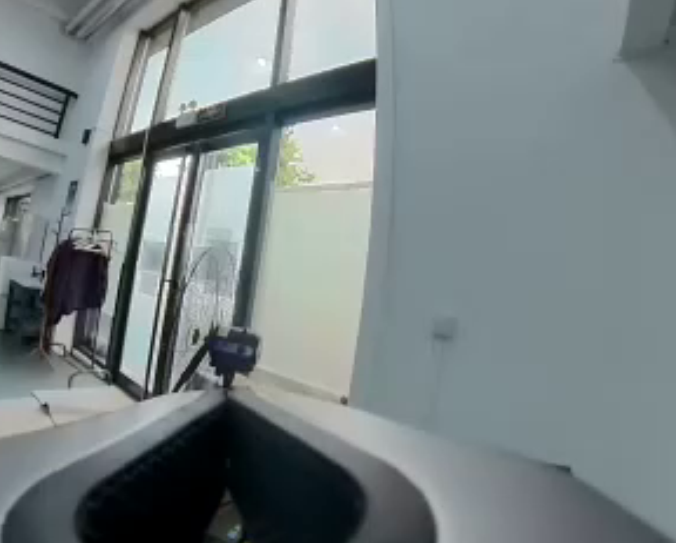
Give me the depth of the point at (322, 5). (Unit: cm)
That's 218.1cm.
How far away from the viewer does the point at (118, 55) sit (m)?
Maybe 3.140m.
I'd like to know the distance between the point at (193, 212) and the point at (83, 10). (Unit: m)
approx 3.423m
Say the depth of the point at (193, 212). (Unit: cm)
Around 261.5cm.
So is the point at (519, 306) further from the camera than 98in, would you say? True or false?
false
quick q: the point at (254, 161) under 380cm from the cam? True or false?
true
